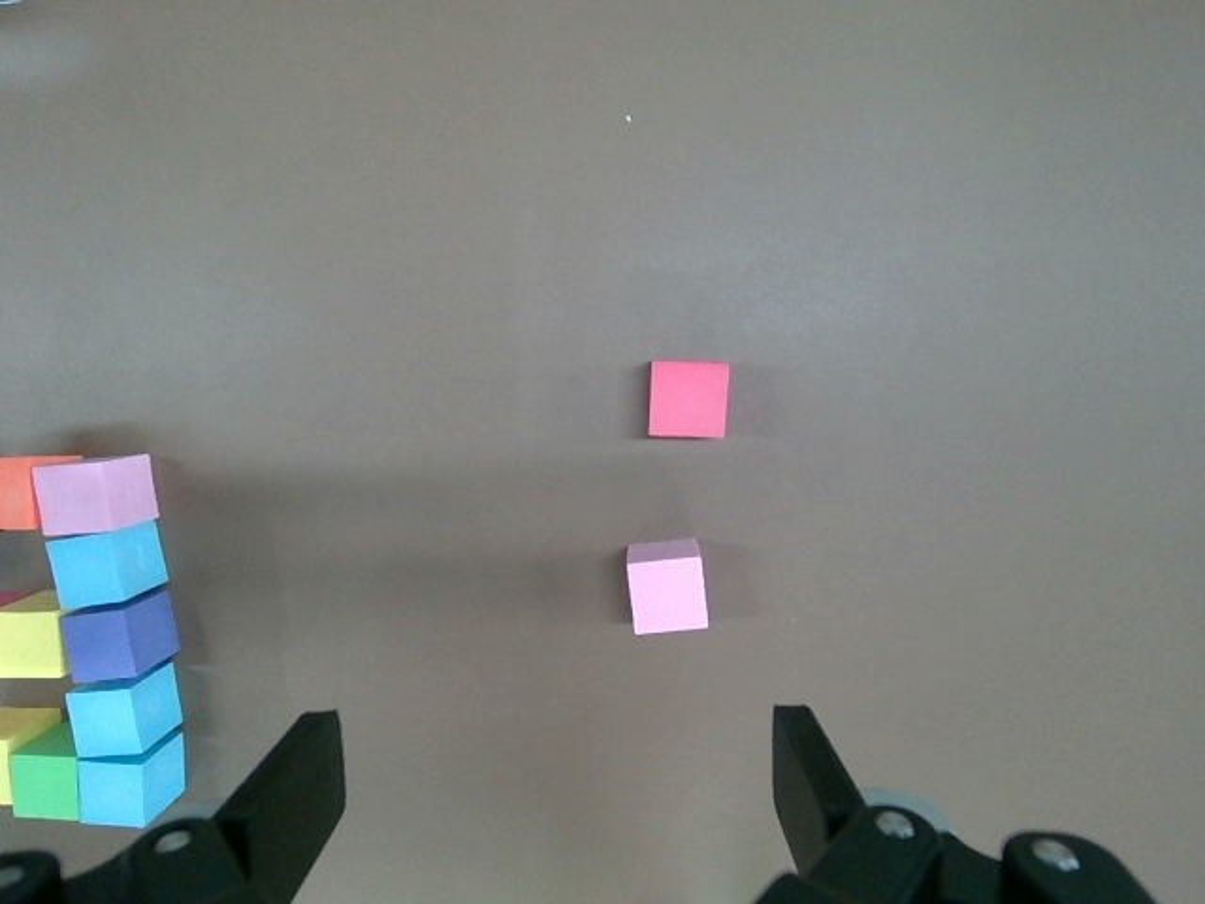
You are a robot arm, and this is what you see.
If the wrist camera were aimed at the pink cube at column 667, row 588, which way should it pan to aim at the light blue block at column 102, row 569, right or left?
Left.
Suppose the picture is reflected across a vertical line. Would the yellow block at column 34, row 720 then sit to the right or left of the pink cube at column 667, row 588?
Right.
